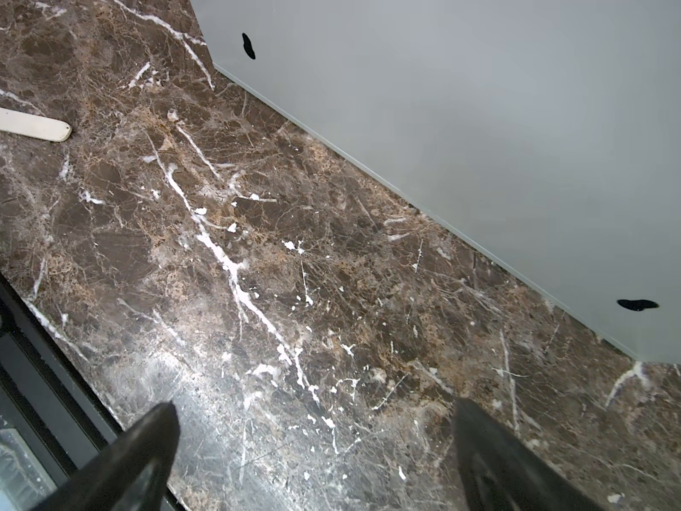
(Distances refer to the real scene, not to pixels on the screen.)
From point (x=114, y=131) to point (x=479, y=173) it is 37.8 centimeters.
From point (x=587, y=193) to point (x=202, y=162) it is 32.9 centimeters.
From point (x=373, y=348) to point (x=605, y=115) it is 21.7 centimeters.
